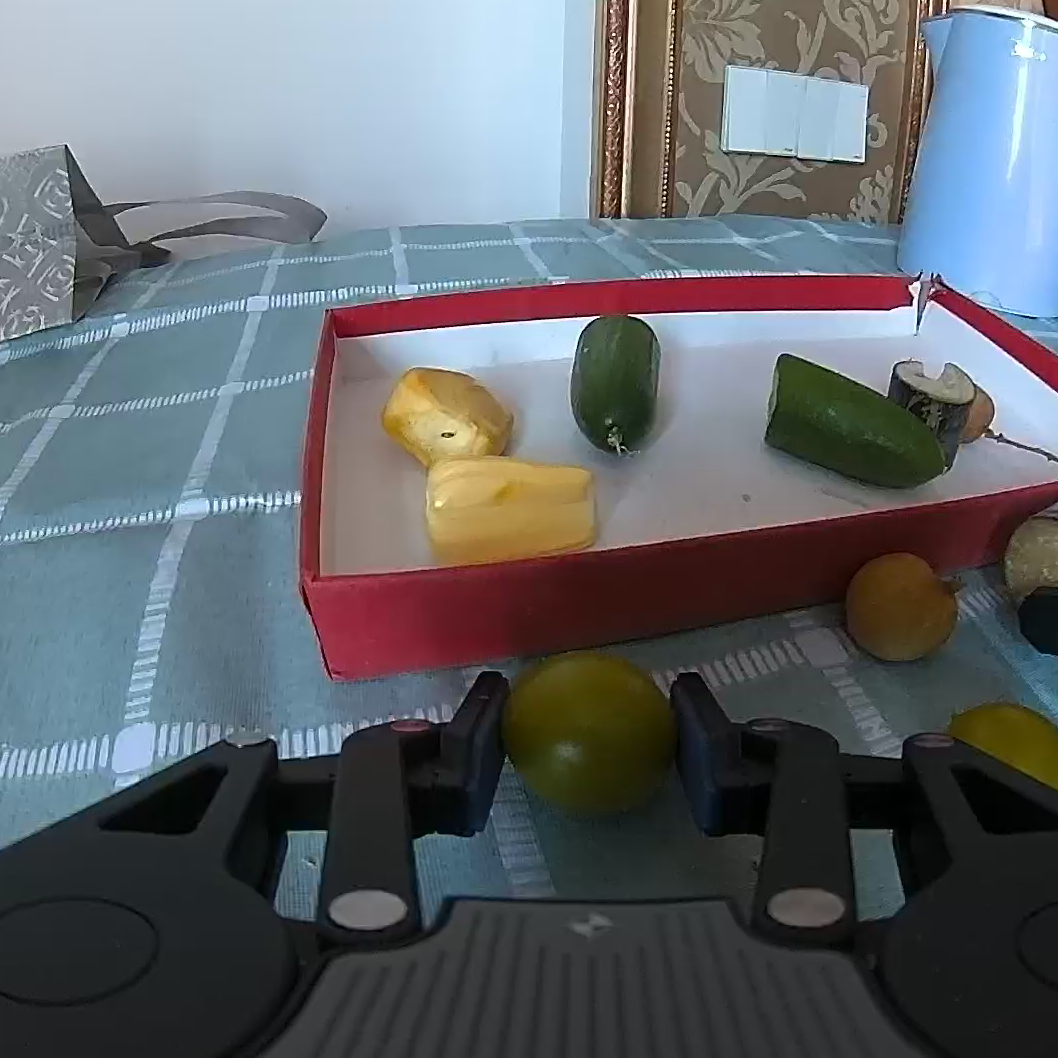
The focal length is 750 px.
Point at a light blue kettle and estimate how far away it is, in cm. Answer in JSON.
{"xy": [1023, 166], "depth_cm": 43.7}
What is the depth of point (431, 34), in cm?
61.2
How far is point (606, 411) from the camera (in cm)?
24.9
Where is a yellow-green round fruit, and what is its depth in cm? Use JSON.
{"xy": [588, 731], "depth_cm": 12.6}
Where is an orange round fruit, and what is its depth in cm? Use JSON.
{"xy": [898, 606], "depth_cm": 18.1}
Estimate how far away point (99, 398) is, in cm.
30.7
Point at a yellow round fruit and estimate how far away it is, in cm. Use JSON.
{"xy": [1013, 741], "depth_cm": 13.2}
